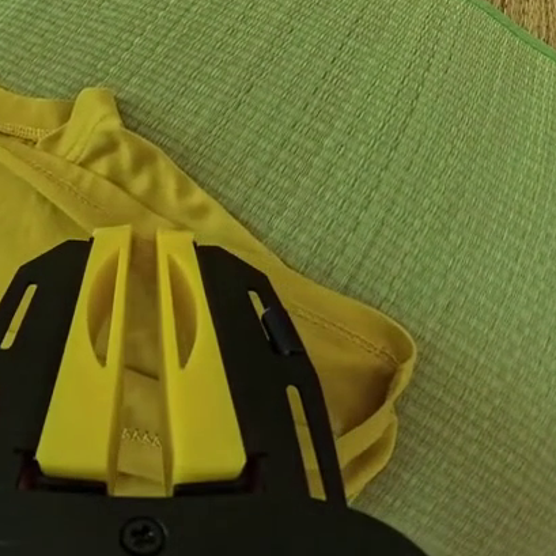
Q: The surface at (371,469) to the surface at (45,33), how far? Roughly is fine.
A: 45cm
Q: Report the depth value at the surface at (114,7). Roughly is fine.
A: 28cm
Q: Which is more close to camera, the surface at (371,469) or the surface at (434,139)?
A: the surface at (371,469)
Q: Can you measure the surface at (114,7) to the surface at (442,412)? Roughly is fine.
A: 43cm
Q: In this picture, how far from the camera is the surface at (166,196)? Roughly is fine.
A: 25cm
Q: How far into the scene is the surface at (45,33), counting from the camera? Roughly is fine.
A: 27cm
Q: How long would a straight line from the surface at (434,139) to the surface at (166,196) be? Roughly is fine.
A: 22cm
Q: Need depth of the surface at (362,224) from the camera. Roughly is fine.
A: 28cm
